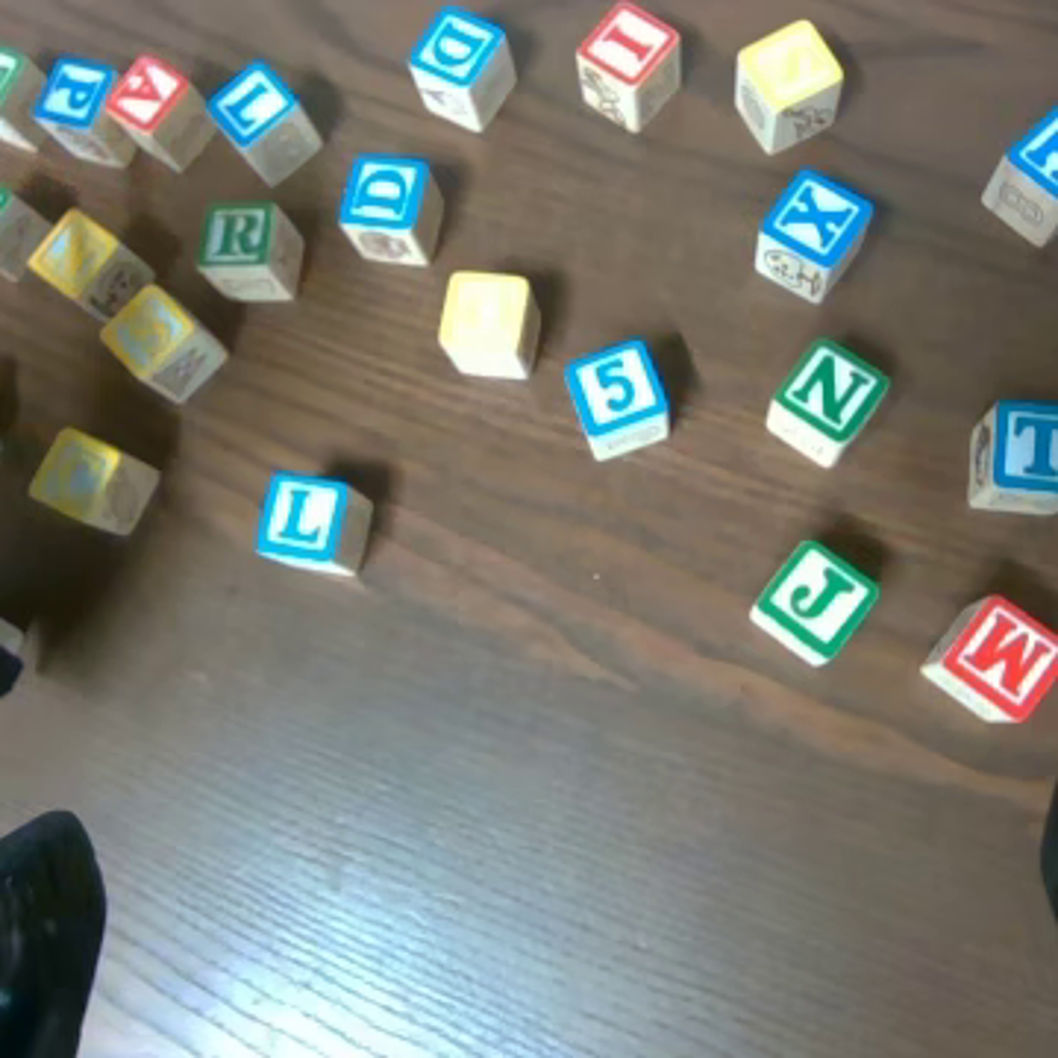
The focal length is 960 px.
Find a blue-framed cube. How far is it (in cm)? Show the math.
Location: (818, 221)
Edge pixels: (771, 213), (854, 258)
Span in the image = √((854 - 771)² + (258 - 213)²) = 94 px
True span ≈ 3.4 cm
Distance from the camera = focal length × true span / span in the image = 960 × 3.4 / 94 = 34.7 cm
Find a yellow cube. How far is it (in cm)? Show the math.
Location: (489, 312)
Edge pixels: (486, 374), (495, 274)
Span in the image = √((495 - 486)² + (374 - 274)²) = 100 px
True span ≈ 3.7 cm
Distance from the camera = focal length × true span / span in the image = 960 × 3.7 / 100 = 35.5 cm
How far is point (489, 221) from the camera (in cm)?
39.5
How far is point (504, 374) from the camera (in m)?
0.376
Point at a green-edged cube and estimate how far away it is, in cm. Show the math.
Location: (818, 601)
Edge pixels: (784, 645), (845, 563)
Span in the image = √((845 - 784)² + (645 - 563)²) = 102 px
True span ≈ 3.4 cm
Distance from the camera = focal length × true span / span in the image = 960 × 3.4 / 102 = 32.0 cm
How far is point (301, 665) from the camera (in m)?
0.367
